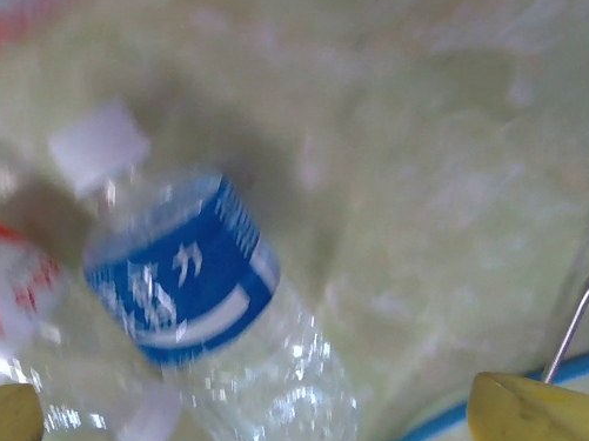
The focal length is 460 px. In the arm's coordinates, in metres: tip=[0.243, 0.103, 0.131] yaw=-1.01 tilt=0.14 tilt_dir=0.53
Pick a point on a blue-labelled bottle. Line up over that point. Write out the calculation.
Blue-labelled bottle: pixel (183, 285)
Going straight down, the gripper lands at: (250, 269)
Gap right in the picture ≈ -0.022 m
Gap up in the picture ≈ -0.001 m
Picture right, in the arm's axes = (cos(yaw), sin(yaw)) = (cos(-1.01), sin(-1.01)) = (0.532, -0.847)
Picture up, in the arm's axes = (-sin(yaw), cos(yaw)) = (0.847, 0.532)
Move = gap right × picture right + gap up × picture up = -0.022 × (0.532, -0.847) + (-0.001) × (0.847, 0.532) = (-0.013, 0.018) m
Goal = tip + move = (0.243, 0.103) + (-0.013, 0.018) = (0.230, 0.121) m
Length of the move = √((-0.013)² + 0.018²) = 0.022 m
Lined up before the move (within 0.02 m)? 0.022 ≥ 0.02, so no
